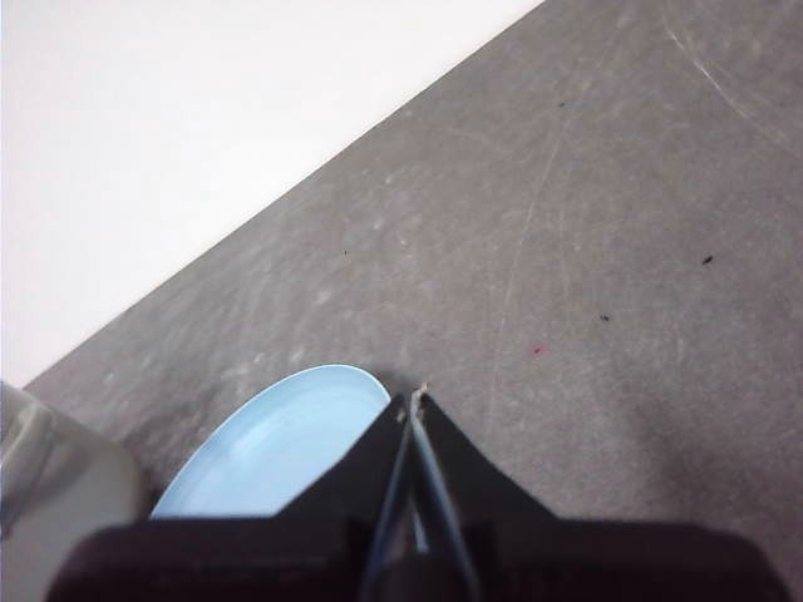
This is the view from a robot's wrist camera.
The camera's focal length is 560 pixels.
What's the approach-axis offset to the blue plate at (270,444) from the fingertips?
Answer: 194 mm
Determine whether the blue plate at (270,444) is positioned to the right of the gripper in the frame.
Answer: nope
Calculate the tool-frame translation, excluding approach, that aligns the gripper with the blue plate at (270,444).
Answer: left: 91 mm, then down: 149 mm
